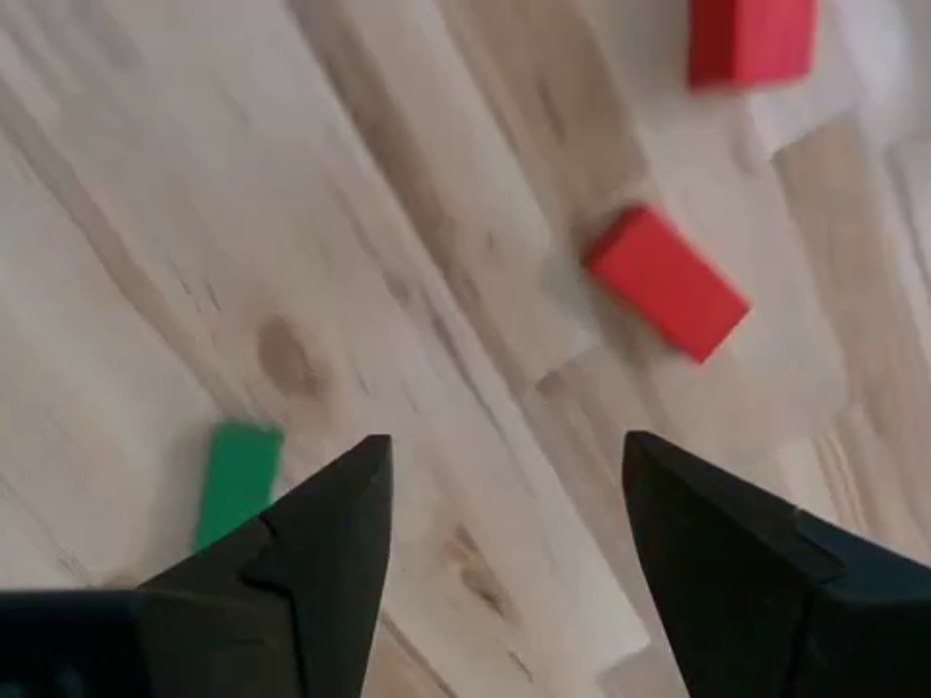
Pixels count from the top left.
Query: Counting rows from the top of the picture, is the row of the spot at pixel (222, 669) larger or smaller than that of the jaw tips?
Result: larger
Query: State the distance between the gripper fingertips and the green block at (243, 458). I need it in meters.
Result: about 0.155 m
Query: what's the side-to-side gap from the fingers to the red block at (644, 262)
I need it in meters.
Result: right 0.058 m
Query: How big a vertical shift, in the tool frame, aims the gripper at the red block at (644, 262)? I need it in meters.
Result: up 0.005 m
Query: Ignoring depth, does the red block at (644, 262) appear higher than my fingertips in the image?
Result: yes
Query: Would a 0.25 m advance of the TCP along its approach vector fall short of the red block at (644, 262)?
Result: no
